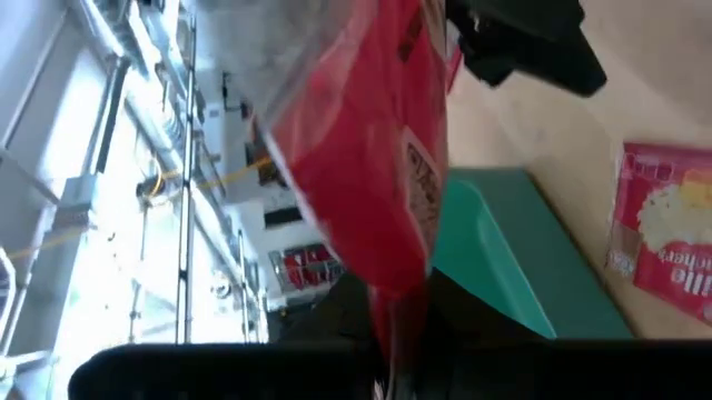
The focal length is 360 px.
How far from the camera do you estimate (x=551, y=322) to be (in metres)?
0.28

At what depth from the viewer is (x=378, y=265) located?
6.6cm

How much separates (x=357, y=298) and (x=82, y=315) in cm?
294.3

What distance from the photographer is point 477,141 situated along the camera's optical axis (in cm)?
48.8

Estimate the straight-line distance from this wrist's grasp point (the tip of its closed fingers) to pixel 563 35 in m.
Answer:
0.10

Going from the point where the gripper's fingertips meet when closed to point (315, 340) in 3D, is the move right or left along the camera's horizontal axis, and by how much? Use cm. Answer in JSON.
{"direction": "left", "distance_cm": 1.7}

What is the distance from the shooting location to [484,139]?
0.47m

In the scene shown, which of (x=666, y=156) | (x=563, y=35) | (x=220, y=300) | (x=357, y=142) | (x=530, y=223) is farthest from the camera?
(x=220, y=300)

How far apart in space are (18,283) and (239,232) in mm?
1972

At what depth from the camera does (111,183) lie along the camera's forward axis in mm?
2911

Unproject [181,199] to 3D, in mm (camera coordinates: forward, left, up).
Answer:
(3590, 1770, 45)

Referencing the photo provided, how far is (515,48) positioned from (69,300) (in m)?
2.83

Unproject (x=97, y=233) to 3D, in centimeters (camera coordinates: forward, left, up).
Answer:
(255.0, 186.8, -21.4)

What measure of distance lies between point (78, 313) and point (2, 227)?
0.67 m

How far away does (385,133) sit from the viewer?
63 mm

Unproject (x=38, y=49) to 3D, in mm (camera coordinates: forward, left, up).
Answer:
(2638, 2368, 1144)

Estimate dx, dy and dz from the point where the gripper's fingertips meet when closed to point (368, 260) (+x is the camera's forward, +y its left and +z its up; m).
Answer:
(-0.044, 0.008, 0.009)

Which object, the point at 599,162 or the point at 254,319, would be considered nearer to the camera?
the point at 599,162

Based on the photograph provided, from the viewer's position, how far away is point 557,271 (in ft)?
1.01

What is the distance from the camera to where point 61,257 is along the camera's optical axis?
2.29 metres

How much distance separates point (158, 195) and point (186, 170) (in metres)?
0.37

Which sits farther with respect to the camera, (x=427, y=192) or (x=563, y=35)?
(x=563, y=35)

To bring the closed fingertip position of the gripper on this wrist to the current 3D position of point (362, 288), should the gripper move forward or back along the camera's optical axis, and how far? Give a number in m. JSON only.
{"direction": "back", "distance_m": 0.035}

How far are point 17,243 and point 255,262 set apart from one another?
6.726ft

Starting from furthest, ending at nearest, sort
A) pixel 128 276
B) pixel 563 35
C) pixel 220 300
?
1. pixel 220 300
2. pixel 128 276
3. pixel 563 35

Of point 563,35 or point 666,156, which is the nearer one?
point 563,35

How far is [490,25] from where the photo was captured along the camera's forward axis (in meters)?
0.21
